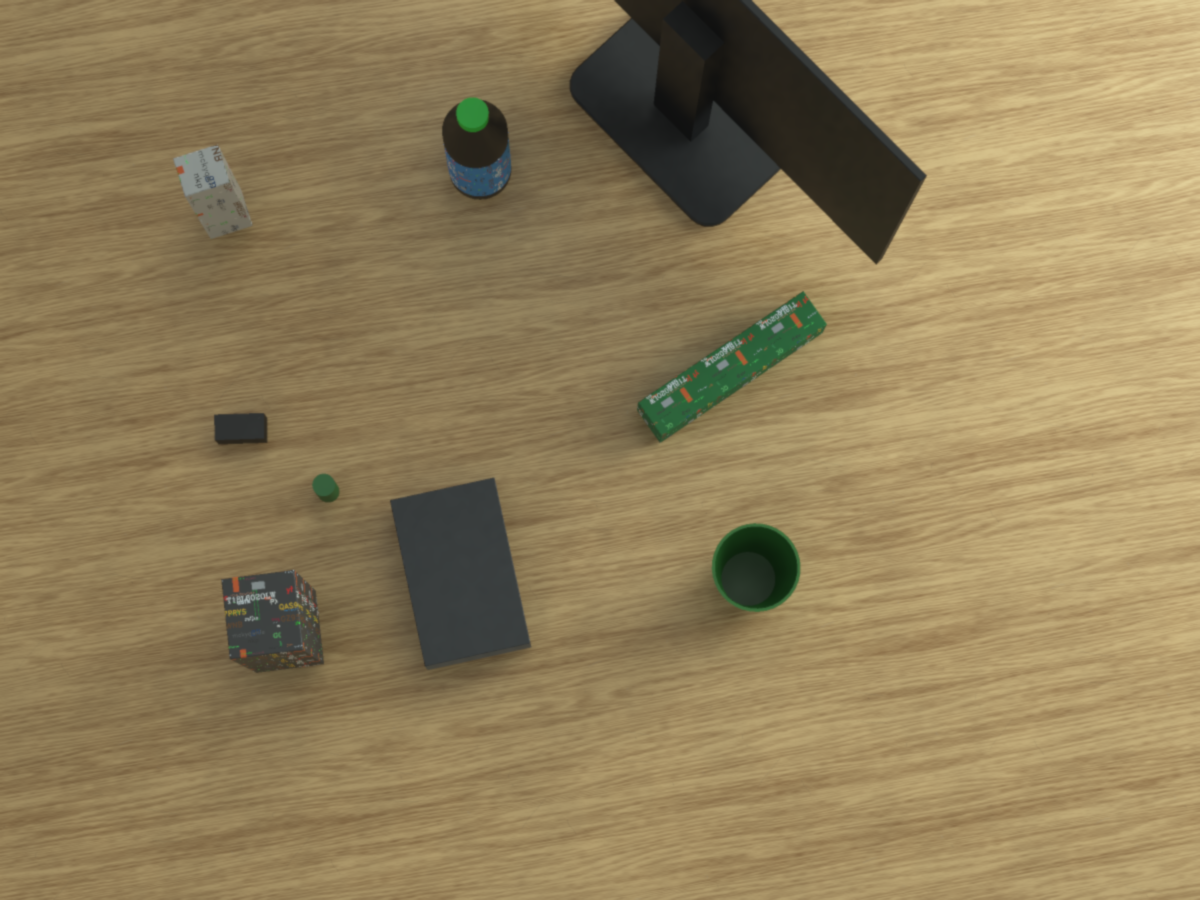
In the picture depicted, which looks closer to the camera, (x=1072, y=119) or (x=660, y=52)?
(x=660, y=52)

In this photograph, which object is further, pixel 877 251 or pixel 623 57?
pixel 623 57

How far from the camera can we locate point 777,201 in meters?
2.539

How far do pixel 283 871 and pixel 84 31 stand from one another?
0.878m

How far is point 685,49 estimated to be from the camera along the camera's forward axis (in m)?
2.293

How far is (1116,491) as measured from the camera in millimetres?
2498

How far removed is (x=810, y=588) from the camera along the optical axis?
2480mm

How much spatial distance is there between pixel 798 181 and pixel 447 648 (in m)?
0.568

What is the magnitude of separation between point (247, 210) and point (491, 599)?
0.474 metres

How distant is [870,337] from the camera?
2.519 metres

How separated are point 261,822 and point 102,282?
56.6 centimetres

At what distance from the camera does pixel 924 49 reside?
2.565m

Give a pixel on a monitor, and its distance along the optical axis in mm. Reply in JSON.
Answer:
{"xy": [741, 118], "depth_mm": 2426}

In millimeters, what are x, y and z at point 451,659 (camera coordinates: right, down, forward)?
(-144, 203, 2410)

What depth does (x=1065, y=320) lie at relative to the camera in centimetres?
252.4

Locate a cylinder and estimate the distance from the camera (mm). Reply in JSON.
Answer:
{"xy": [325, 488], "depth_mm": 2440}

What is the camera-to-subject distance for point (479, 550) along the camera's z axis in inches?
95.54

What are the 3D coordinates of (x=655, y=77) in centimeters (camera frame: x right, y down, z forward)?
(5.7, -38.1, 254.7)
